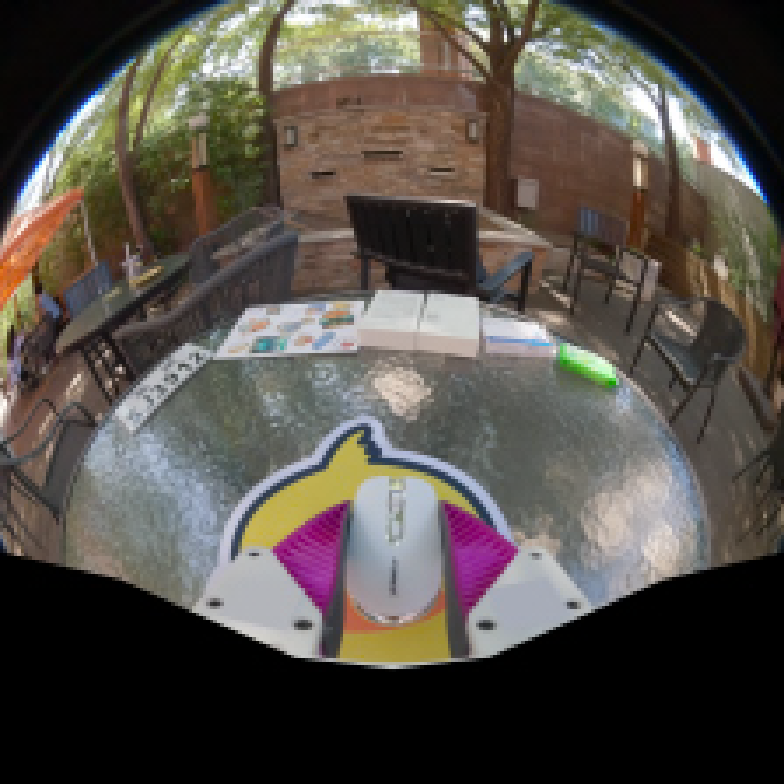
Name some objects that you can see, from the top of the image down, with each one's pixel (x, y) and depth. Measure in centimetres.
1. black metal chair: [600, 239]; 186.4 cm
2. black metal chair: [418, 243]; 83.8 cm
3. black metal chair: [264, 274]; 66.6 cm
4. white box: [390, 320]; 38.8 cm
5. white box: [449, 323]; 38.4 cm
6. sticker sheet: [313, 327]; 42.6 cm
7. white box: [523, 337]; 38.0 cm

